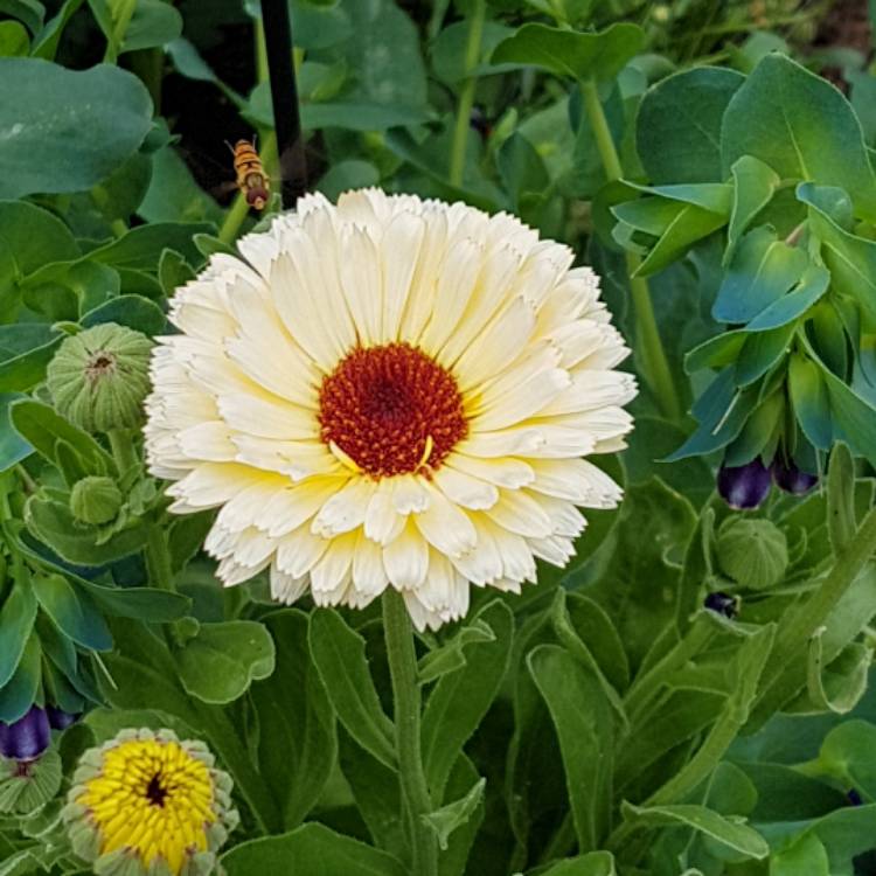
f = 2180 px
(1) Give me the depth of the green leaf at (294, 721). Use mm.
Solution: 386mm
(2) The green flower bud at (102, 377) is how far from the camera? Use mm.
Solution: 302mm
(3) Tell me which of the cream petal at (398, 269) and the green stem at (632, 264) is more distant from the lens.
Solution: The green stem
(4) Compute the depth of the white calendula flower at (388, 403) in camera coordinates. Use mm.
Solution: 300mm
